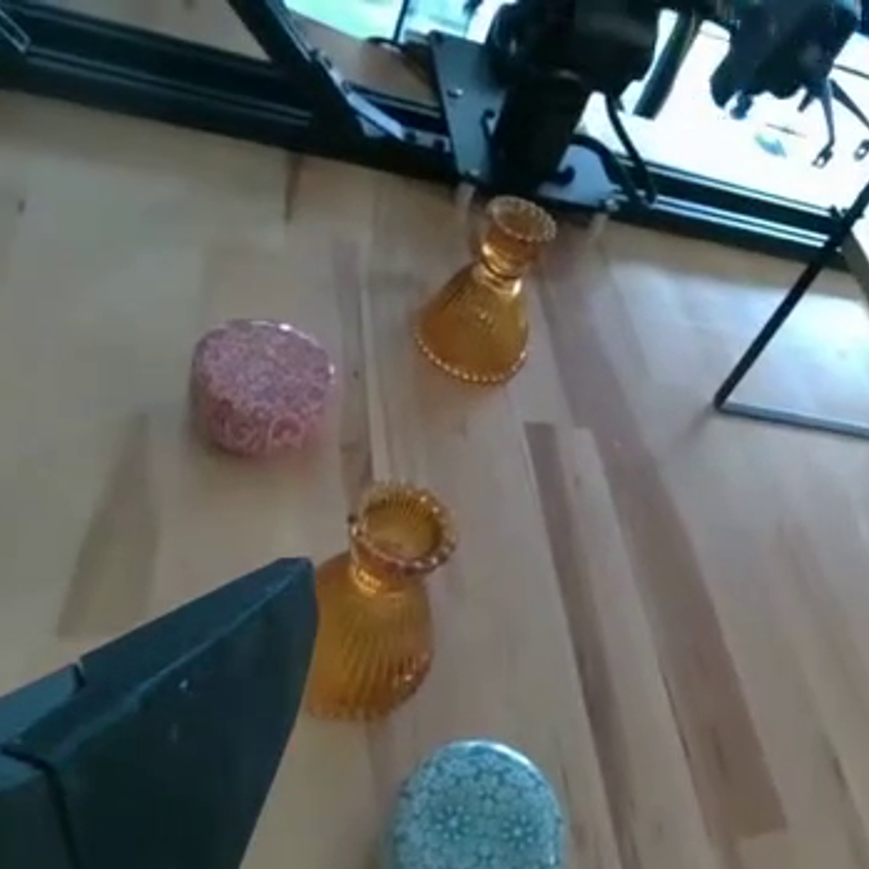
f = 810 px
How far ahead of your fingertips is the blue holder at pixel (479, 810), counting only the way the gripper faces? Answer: 12.0 centimeters
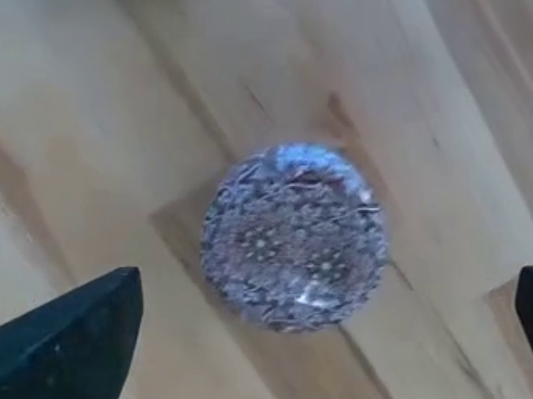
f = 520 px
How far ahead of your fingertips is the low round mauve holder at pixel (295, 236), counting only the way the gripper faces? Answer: 5.3 centimeters
